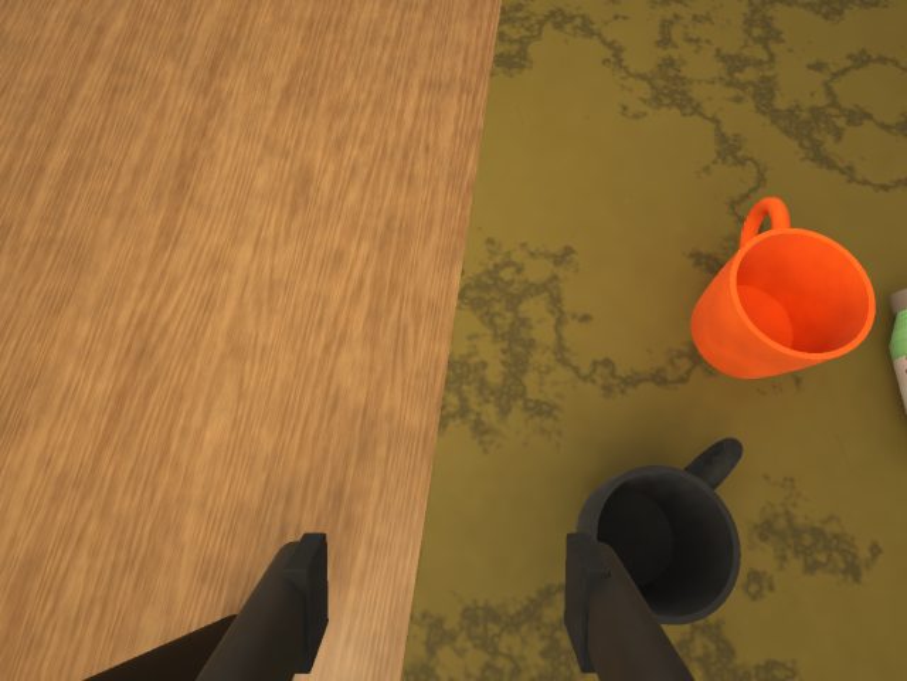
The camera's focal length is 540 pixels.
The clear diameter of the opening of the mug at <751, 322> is 7.5 cm.
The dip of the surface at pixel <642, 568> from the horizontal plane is 0°.
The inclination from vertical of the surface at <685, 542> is 10°.
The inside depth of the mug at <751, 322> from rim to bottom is 6.4 cm.
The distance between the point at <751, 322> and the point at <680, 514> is 12.0 cm.
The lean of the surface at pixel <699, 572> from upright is 5°.
